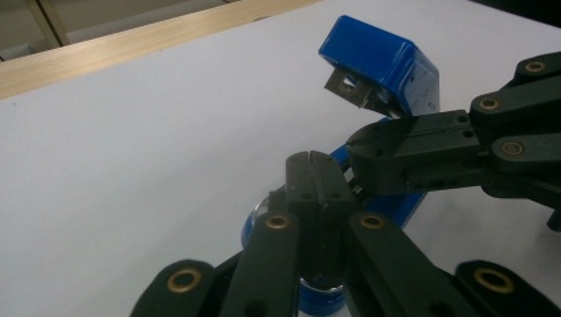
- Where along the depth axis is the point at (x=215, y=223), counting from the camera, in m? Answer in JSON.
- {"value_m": 0.143}
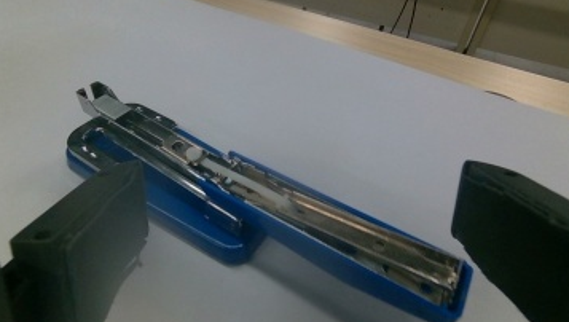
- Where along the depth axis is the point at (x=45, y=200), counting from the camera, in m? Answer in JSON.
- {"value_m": 0.182}
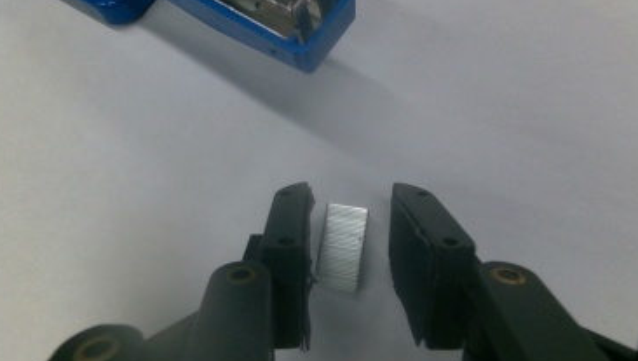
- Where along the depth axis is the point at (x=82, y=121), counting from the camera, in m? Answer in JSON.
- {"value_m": 0.137}
